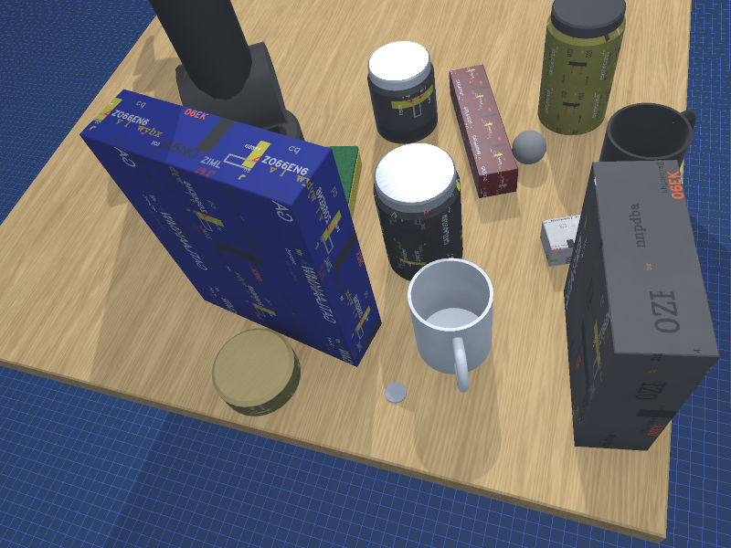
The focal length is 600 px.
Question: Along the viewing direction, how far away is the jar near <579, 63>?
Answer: 64.4 centimetres

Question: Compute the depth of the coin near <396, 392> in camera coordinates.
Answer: 59.2 centimetres

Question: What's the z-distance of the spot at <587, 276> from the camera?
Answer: 48.2 centimetres

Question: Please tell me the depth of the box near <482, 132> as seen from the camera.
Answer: 71.0 centimetres

